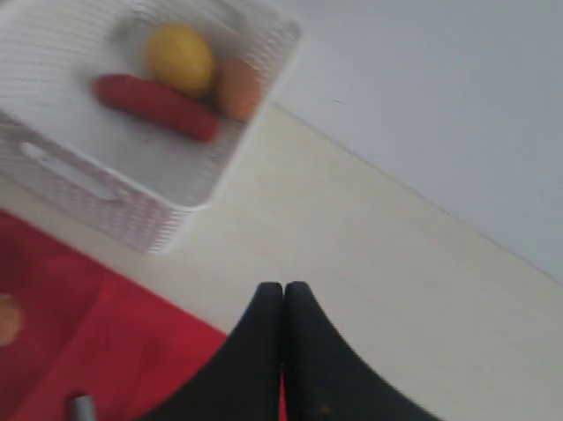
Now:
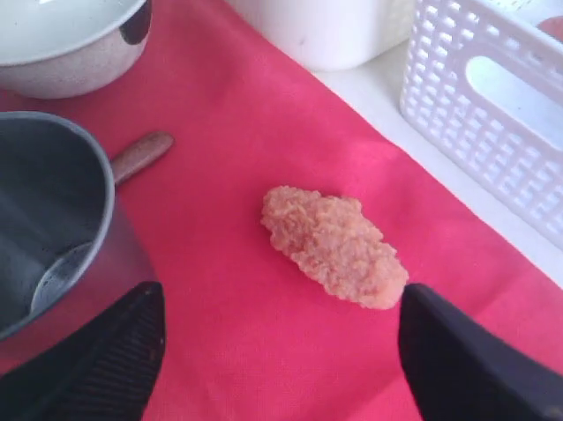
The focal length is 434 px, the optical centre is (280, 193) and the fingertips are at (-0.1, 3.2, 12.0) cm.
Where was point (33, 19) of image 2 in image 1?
out of view
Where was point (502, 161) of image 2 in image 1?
[78, 204]
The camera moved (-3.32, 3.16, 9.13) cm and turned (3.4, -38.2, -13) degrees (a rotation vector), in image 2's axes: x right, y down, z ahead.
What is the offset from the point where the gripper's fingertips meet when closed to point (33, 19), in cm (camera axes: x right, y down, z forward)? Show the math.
Same point in image 1: out of view, so can't triangulate
Depth ≈ 27.8 cm
Right of the camera ≈ -15.7 cm
Down from the camera ≈ -11.0 cm
Offset = (right, down, depth) - fingertips = (-15.7, -11.0, 27.8) - (-0.1, 3.2, 12.0) = (-15.6, -14.2, 15.8) cm
Between the fingers? no
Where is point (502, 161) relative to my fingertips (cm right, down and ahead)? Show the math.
Same point in image 1: (78, 204)
Lens distortion: small
Corrected for the turn = (78, 204) rotated by (-3.4, 38.2, 13) degrees = (379, 219)
Parallax in x = 379 - 502 = -123 px
Pixels from centre = 379 - 280 = 99 px
Depth = (focal length × move right - pixels from centre × move ahead) / parallax = (434 × (-3.32) - 99 × 9.13) / (-123) = (-1440.88 - 903.87) / (-123) = -2344.75 / (-123) = 19.1 cm
Right of the camera = (x - centre x) × depth / focal length = (502 - 280) × 19.1 / 434 = 9.8 cm
Down from the camera = (y - centre y) × depth / focal length = (161 - 193) × 19.1 / 434 = -1.4 cm
Offset = (right, down, depth) - fingertips = (9.8, -1.4, 19.1) - (-0.1, 3.2, 12.0) = (9.9, -4.6, 7.1) cm
Between the fingers? no
